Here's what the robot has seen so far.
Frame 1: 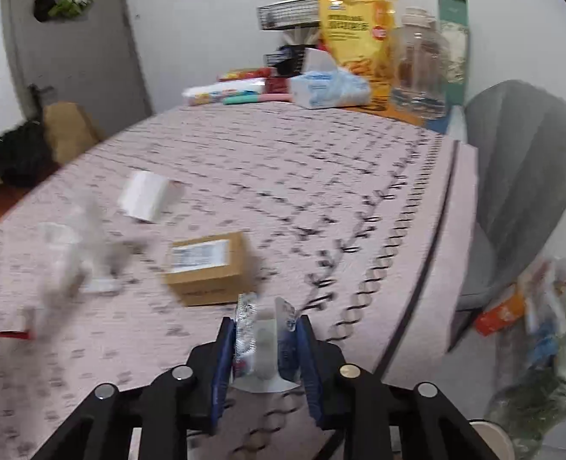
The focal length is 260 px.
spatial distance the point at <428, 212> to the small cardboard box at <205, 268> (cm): 18.4
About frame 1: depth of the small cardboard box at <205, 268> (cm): 13.4
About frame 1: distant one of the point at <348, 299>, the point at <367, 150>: point at <367, 150>
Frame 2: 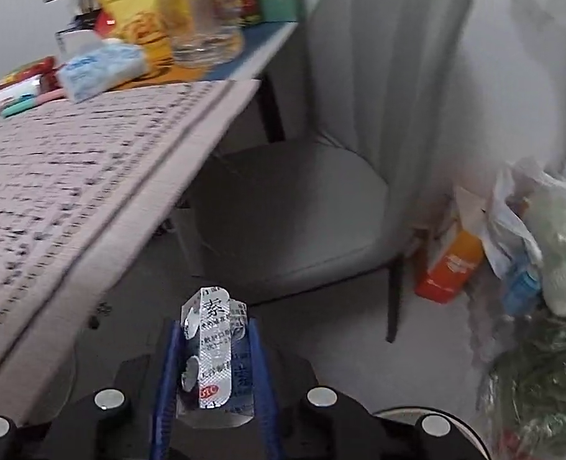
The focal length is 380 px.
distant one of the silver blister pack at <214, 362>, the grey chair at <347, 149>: grey chair
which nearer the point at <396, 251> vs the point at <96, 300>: point at <96, 300>
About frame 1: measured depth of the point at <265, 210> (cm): 21.7
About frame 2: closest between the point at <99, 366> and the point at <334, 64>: point at <334, 64>
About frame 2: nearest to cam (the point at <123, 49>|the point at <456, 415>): point at <123, 49>
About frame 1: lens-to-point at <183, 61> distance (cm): 120.7
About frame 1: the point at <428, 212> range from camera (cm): 20.3
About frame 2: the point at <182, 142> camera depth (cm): 35.9
